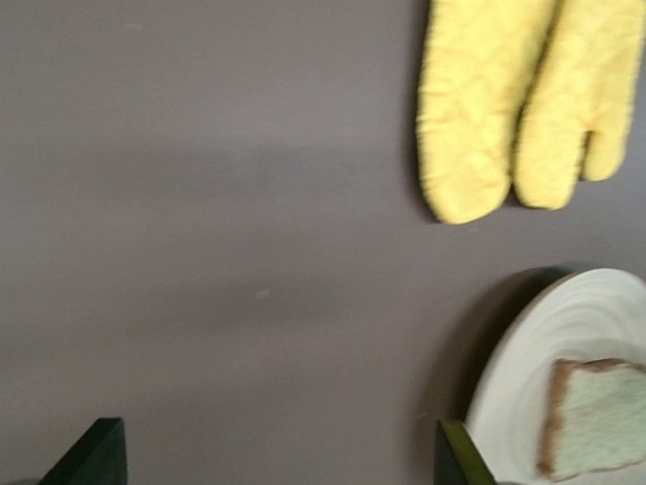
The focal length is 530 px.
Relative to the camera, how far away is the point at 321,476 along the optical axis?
0.396 m

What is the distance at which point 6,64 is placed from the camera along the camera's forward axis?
265mm

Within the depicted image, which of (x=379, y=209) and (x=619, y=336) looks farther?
(x=619, y=336)

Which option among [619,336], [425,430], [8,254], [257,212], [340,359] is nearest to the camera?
[8,254]

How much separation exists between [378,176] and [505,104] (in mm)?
126

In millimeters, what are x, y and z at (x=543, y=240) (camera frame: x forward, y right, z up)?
(492, 206, 2)

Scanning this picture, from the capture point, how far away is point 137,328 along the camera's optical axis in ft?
1.030

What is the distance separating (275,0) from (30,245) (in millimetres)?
208

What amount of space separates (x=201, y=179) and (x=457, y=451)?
0.786 feet

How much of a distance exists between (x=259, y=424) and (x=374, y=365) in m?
0.101

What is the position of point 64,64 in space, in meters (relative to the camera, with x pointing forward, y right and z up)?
(0.278, -0.138, 0.095)

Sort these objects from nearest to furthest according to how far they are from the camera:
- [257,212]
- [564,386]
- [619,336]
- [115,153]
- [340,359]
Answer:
[115,153] → [257,212] → [340,359] → [564,386] → [619,336]

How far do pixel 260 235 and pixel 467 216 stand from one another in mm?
169

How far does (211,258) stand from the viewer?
1.090 ft

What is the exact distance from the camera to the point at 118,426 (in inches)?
5.62

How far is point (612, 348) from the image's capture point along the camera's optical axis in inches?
21.16

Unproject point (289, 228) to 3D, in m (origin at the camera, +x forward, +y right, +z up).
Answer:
(0.357, -0.023, 0.009)

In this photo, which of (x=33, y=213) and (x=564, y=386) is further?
(x=564, y=386)

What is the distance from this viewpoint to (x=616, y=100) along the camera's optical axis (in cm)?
48.7

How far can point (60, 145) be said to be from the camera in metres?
0.282

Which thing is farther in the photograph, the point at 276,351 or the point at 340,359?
the point at 340,359

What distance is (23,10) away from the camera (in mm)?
266

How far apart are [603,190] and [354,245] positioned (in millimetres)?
299
